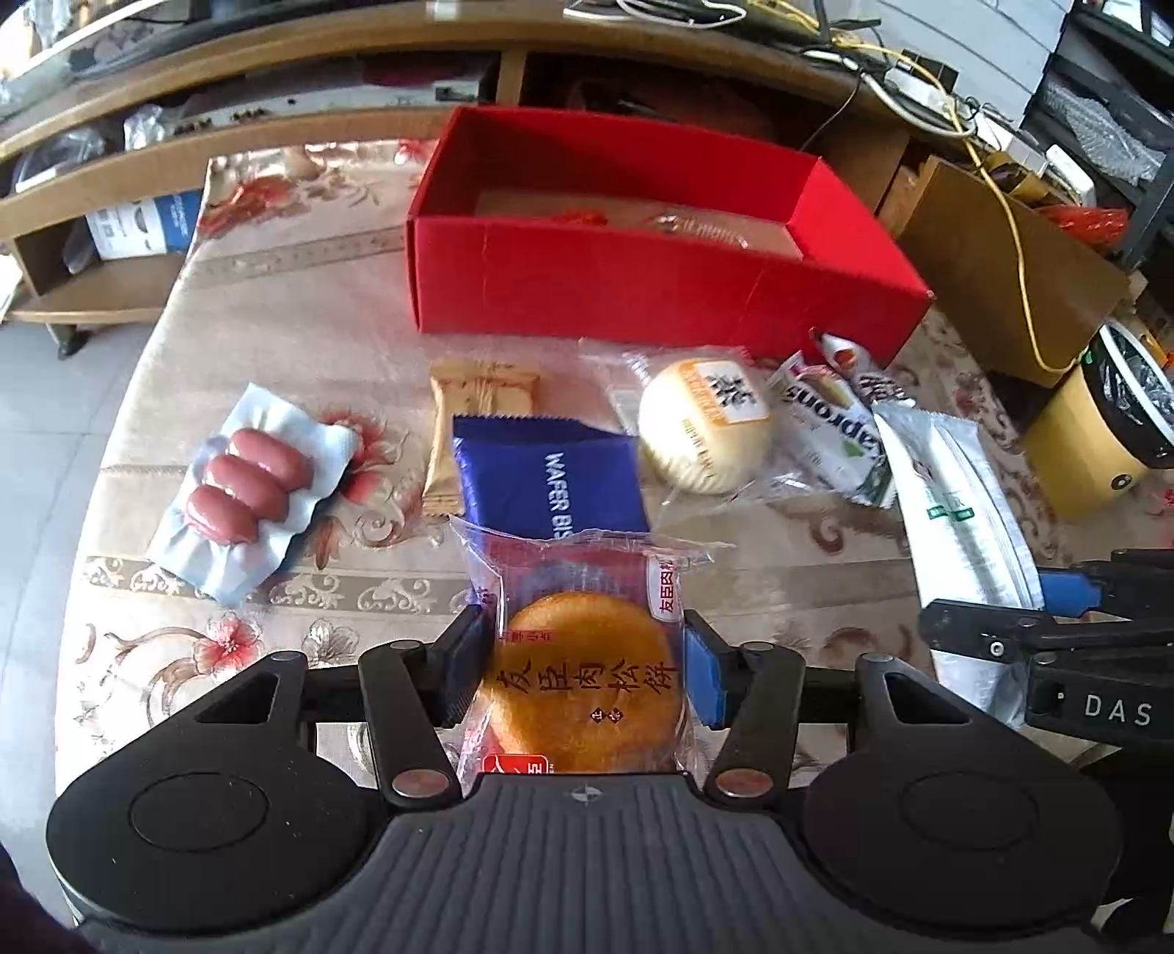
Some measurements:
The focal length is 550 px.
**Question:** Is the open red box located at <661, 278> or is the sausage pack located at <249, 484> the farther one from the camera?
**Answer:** open red box

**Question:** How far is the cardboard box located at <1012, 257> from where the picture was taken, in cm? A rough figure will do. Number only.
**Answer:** 44

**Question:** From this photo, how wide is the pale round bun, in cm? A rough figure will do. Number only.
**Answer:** 6

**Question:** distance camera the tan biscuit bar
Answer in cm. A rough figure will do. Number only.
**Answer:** 23

